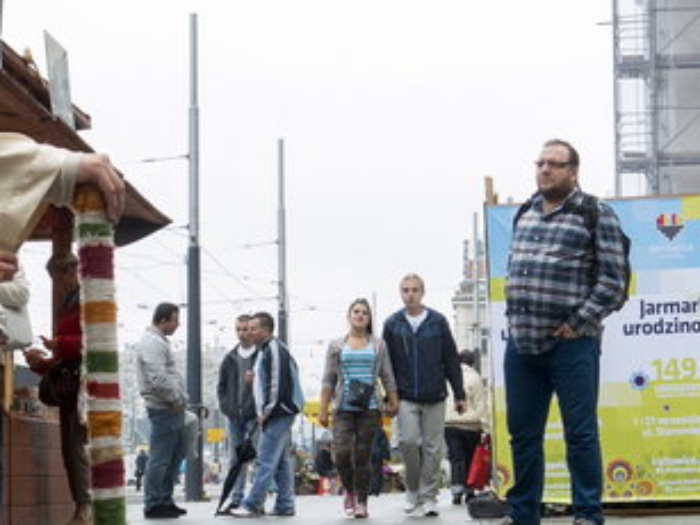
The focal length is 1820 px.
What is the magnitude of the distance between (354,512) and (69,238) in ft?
36.3

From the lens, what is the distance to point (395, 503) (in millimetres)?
20127

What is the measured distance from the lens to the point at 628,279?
9.35 m

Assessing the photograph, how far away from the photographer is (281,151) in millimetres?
52643

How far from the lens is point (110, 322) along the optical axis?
137 inches

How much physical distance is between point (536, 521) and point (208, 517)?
7.66m

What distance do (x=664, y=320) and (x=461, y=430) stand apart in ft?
23.9

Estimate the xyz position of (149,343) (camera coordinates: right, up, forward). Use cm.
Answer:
(-170, -69, 1543)

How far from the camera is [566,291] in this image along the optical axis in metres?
9.12

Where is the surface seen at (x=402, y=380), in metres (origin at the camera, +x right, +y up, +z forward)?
(0.43, -0.97, 15.00)

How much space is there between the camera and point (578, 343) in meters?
9.12

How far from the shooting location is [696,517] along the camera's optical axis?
41.5ft

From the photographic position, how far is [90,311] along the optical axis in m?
3.50

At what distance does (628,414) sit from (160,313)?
4712 mm

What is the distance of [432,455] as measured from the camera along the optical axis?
49.3 ft

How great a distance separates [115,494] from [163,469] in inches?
485

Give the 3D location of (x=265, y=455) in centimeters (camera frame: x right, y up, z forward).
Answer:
(-75, -171, 1613)
